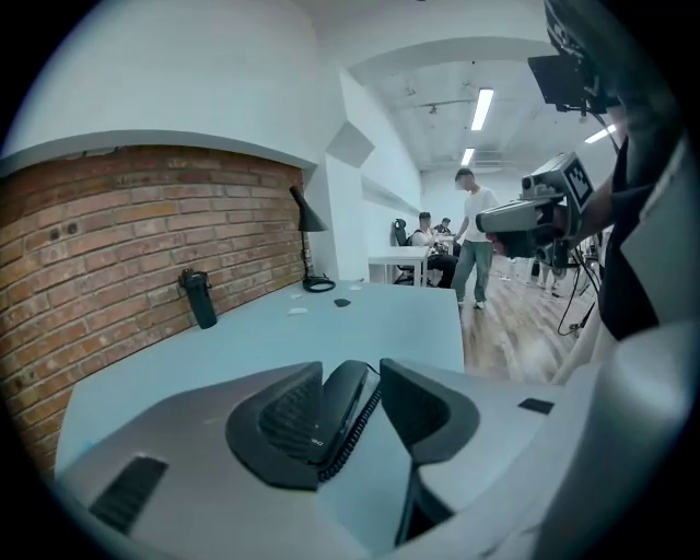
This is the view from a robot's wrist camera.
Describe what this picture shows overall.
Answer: A wide-angle view from a gripper shows its jaws around a black telephone handset with a coiled cord over a light blue table, with a brick wall on the left and people in a bright white room behind.
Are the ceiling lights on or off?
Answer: Switched on
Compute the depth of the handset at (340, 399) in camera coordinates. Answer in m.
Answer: 0.19 m.
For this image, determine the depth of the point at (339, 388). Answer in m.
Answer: 0.20 m.
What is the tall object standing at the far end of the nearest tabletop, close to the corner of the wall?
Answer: It is a black desk lamp with a cone-shaped shade.
